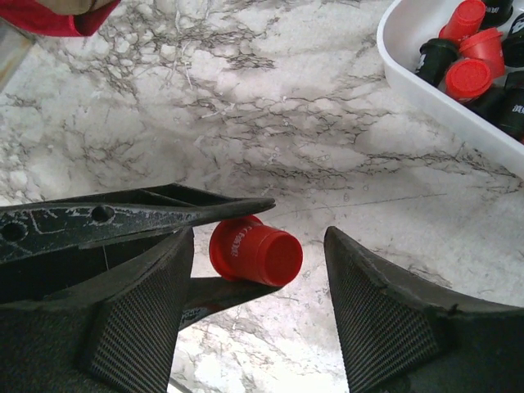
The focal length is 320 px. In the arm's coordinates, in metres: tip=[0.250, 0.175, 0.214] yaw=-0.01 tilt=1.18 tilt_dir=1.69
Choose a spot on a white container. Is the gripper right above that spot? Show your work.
White container: pixel (410, 22)
Where the gripper would land: (251, 237)
Error right in the picture ≈ 0.115 m
Error up in the picture ≈ 0.240 m
Picture right, in the arm's axes = (cos(yaw), sin(yaw)) = (cos(-0.01), sin(-0.01)) = (1.000, -0.010)
Picture up, in the arm's axes = (-sin(yaw), cos(yaw)) = (0.010, 1.000)
Move = error right × picture right + error up × picture up = 0.115 × (1.000, -0.010) + 0.240 × (0.010, 1.000) = (0.117, 0.239) m
New position = tip + move = (0.250, 0.175) + (0.117, 0.239) = (0.367, 0.414) m
Distance to move = √(0.117² + 0.239²) = 0.266 m
Lined up (within 0.02 m)? 0.266 ≥ 0.02, so no
